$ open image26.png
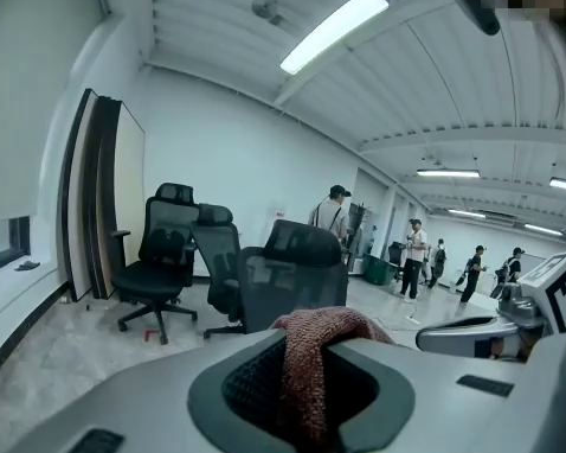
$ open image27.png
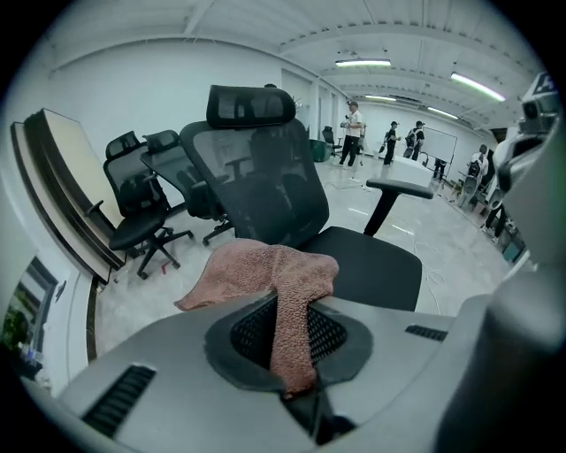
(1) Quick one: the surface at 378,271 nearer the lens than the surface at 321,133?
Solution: yes
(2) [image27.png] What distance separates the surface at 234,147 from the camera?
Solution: about 0.38 m
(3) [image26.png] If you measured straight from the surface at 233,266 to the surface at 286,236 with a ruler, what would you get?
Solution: about 0.82 m
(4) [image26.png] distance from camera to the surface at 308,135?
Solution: about 3.05 m
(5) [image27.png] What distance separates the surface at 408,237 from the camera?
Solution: about 1.17 m
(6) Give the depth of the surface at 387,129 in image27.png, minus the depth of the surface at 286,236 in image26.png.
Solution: 2.99 m
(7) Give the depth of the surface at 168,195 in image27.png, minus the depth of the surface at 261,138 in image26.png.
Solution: -1.12 m
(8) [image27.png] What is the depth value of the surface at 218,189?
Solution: about 0.36 m
